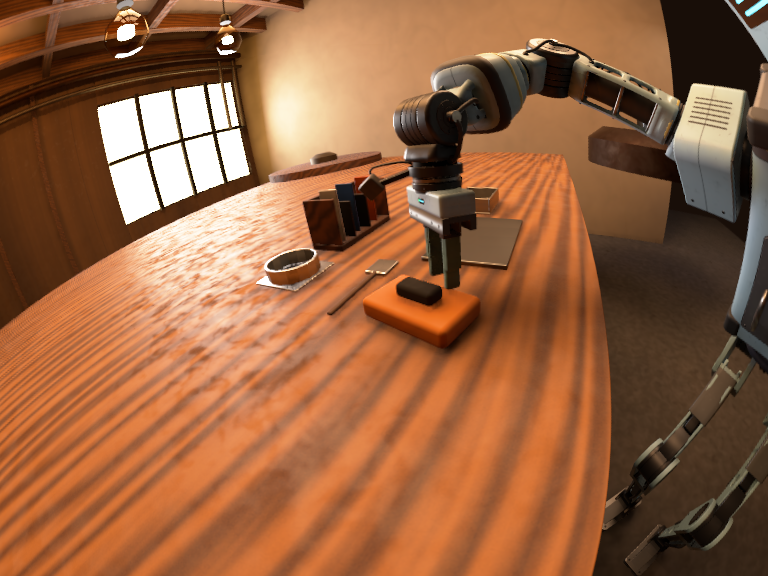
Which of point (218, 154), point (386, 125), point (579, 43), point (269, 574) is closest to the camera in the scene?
point (269, 574)

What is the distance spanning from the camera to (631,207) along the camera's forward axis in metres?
2.297

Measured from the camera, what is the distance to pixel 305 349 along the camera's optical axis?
39.2 cm

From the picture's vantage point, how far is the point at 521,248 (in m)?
0.564

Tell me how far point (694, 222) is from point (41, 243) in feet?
26.298

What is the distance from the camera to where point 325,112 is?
11.310 feet

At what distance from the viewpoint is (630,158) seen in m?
1.189

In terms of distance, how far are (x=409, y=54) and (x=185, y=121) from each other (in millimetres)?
3125

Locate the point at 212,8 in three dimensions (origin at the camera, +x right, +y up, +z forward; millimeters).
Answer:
(-2044, 3331, 2219)

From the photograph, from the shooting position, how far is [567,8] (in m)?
1.639

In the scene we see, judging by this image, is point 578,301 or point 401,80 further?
point 401,80

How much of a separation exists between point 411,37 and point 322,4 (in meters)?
1.346

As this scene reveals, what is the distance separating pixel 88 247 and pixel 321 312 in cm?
394.1

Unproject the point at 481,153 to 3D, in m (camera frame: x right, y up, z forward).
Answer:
(0.733, 1.012, 2.112)

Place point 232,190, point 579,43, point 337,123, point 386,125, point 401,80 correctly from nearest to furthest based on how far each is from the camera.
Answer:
point 579,43, point 401,80, point 386,125, point 337,123, point 232,190

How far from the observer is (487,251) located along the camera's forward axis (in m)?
0.549

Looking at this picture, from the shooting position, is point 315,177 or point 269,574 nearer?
point 269,574

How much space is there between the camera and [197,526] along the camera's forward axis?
0.589ft

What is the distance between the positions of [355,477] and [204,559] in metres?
0.155

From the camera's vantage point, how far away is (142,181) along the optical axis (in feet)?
9.789

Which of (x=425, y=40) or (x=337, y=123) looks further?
(x=337, y=123)

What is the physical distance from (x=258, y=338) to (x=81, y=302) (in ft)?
3.145

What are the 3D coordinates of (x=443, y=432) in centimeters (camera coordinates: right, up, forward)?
(5.3, -13.0, 25.5)
